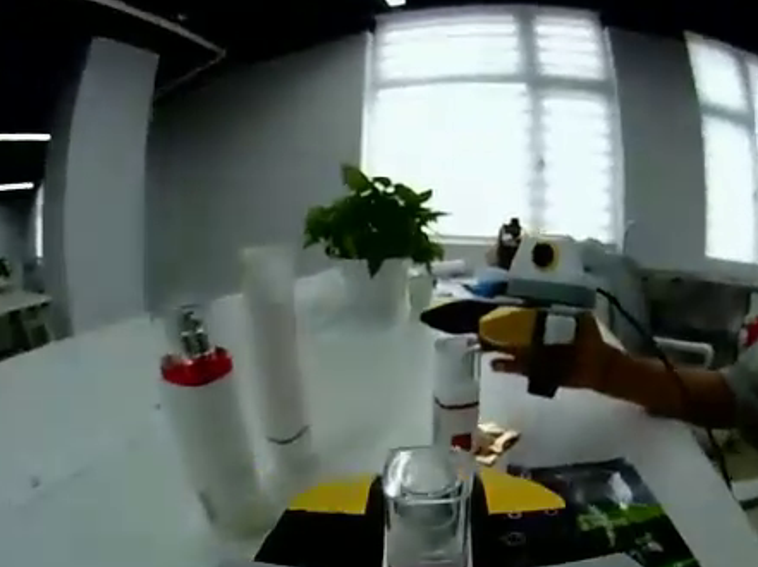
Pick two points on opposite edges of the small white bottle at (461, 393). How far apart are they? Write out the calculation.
True size ≈ 3.0 cm
Edges: (434, 393), (478, 393)
Size in the image = 478 - 434 = 44 px
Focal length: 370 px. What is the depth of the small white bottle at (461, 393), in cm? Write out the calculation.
Distance from the camera = focal length * true size / size in the image = 370 * 3.0 / 44 = 25.2 cm
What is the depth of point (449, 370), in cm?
23.6
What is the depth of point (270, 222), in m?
2.62
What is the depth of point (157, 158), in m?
2.76
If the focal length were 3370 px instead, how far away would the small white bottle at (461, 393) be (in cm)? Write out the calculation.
Distance from the camera = focal length * true size / size in the image = 3370 * 3.0 / 44 = 229.8 cm
